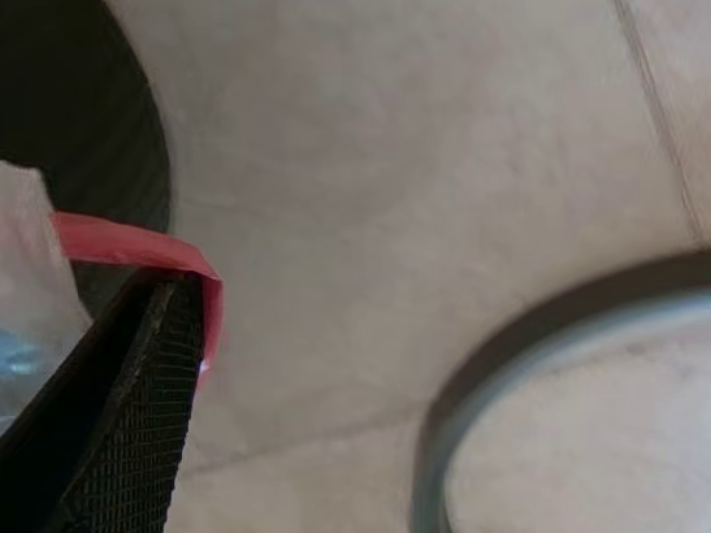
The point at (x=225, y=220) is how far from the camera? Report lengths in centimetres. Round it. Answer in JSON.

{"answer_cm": 28}

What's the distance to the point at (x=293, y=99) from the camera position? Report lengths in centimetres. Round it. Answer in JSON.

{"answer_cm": 25}

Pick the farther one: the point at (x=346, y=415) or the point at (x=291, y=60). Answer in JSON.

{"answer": "point at (x=346, y=415)"}

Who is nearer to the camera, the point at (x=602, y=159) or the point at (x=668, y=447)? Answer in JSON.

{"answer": "point at (x=602, y=159)"}

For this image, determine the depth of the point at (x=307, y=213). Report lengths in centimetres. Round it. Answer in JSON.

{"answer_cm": 27}

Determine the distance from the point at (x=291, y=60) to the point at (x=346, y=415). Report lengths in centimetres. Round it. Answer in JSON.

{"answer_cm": 14}

